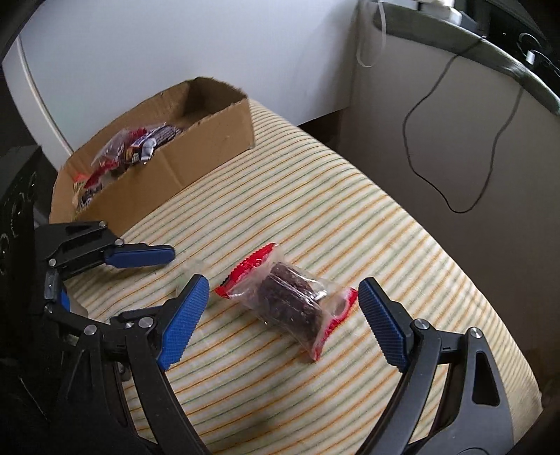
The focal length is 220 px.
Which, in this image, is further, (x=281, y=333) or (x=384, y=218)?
(x=384, y=218)

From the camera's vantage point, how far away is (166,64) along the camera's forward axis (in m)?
0.219

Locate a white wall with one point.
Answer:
(175, 42)

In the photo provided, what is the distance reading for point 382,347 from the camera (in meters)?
0.075

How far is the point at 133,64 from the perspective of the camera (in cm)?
18.6

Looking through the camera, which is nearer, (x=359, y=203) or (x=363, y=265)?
(x=363, y=265)

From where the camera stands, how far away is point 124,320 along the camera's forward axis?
0.300 feet

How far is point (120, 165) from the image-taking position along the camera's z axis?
0.143 meters

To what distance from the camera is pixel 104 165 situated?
140 mm

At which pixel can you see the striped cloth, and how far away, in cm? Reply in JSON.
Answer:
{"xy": [350, 224], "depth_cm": 17.1}

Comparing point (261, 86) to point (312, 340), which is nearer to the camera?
point (312, 340)

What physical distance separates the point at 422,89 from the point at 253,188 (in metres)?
0.383

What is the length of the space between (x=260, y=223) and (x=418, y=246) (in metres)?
0.136

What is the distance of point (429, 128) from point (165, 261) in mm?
482

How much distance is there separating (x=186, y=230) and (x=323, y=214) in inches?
4.79

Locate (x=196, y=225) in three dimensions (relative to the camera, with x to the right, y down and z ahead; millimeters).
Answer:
(-76, 3, 183)

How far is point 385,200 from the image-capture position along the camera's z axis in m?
0.182

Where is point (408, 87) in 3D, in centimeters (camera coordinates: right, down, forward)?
(25.4, -26.9, 31.4)

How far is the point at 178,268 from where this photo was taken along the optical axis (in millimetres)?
162
